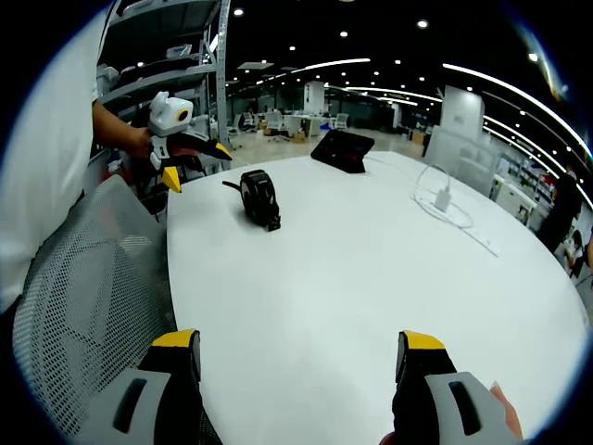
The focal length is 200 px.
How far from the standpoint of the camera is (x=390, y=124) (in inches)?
191.28

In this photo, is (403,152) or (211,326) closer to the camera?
(211,326)

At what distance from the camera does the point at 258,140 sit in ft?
13.781

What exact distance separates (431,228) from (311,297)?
30.9 cm

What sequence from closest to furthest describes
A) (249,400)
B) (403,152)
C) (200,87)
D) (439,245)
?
(249,400) → (439,245) → (200,87) → (403,152)

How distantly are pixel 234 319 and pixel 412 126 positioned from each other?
642.2 centimetres

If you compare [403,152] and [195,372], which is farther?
[403,152]

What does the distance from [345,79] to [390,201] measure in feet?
20.595

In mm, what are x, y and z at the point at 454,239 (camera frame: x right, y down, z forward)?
(333, 7, 323)

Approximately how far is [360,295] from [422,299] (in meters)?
0.089

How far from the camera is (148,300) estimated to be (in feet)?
0.661

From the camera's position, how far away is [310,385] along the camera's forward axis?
0.142 m

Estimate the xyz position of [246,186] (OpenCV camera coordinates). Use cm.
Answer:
(-9.3, -8.7, 32.9)

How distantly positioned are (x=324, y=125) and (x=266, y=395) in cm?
521.7

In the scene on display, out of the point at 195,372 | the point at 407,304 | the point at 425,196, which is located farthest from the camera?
the point at 425,196

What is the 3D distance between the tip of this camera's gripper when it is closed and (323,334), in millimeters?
77

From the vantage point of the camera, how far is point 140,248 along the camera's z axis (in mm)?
248

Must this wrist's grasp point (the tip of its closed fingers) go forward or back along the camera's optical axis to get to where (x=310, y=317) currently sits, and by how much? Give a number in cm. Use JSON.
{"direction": "forward", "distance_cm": 7.7}

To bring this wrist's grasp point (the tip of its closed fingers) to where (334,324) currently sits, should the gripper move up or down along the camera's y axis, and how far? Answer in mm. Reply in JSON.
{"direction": "down", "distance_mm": 34}

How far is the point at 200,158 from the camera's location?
96.7 cm

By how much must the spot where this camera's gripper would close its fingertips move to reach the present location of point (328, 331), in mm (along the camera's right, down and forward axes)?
(27, 39, 64)

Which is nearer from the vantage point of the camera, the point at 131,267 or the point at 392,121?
the point at 131,267

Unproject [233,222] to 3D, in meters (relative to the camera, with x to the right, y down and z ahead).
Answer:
(-0.123, -0.027, 0.351)

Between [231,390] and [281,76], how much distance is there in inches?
260.18

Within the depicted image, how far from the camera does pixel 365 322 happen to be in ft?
0.646

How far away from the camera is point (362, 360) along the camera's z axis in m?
0.161

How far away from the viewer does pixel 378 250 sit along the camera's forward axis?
0.293 meters
